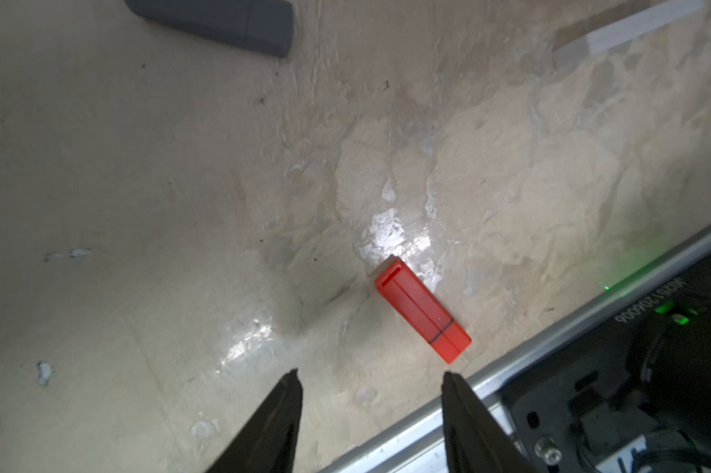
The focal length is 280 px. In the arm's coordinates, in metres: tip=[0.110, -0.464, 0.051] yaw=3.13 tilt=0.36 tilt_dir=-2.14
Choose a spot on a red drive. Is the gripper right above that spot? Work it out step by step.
Red drive: at (399, 285)
Going straight down, the gripper lands at: (361, 332)
Gap right in the image ~ 0.018 m
Gap up in the image ~ 0.021 m
Image right, in the arm's axes = (cos(yaw), sin(yaw)) = (cos(3.13), sin(3.13)) = (-1.000, 0.012)
Image up, in the arm's axes = (-sin(yaw), cos(yaw)) = (-0.012, -1.000)
Move = gap right * image right + gap up * image up = 0.018 * (-1.000, 0.012) + 0.021 * (-0.012, -1.000) = (-0.018, -0.021) m
Goal = tip + move = (0.110, -0.464) + (-0.018, -0.021) = (0.092, -0.485) m
Length of the move = sqrt((-0.018)**2 + (-0.021)**2) = 0.028 m
Lined up (within 0.02 m)? 0.028 >= 0.02, so no
